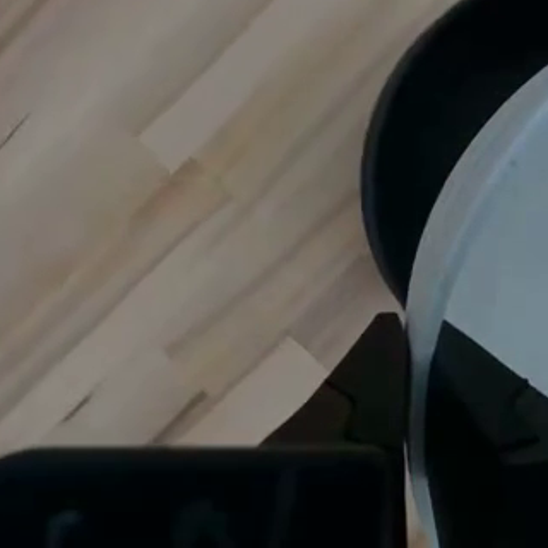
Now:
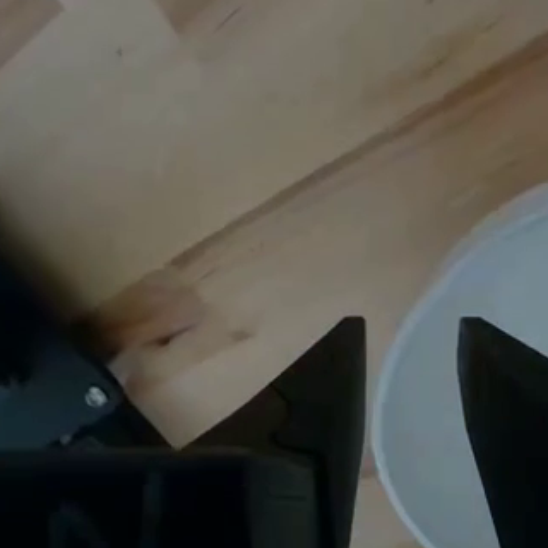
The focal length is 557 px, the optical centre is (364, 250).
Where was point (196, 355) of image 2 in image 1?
out of view
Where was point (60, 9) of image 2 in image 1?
out of view
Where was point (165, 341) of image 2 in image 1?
out of view
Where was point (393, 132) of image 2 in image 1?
out of view
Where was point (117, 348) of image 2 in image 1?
out of view
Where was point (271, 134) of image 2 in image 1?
out of view
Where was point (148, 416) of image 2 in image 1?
out of view
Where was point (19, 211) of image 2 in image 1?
out of view
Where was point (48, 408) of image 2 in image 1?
out of view
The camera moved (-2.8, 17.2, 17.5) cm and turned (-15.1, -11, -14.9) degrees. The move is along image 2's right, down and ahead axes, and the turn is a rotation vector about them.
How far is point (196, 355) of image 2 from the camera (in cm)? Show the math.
Match in image 1: out of view, so can't triangulate
Depth: about 24.1 cm
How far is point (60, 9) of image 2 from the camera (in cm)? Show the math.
Match in image 1: out of view, so can't triangulate
Depth: about 18.5 cm
